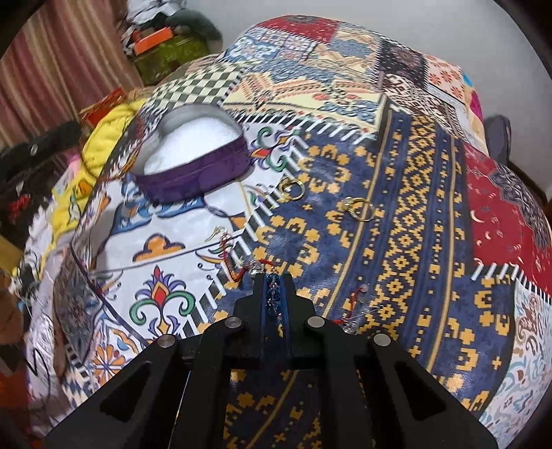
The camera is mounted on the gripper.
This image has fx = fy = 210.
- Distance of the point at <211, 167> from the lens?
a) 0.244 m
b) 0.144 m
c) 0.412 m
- b)
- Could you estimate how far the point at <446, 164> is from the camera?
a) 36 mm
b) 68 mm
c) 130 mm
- c)
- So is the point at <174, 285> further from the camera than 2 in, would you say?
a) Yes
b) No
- a)
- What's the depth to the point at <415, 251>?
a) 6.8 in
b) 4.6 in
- b)
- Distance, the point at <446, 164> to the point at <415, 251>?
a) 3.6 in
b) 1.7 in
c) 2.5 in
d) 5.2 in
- a)
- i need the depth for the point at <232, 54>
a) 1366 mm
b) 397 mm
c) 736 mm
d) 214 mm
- b)
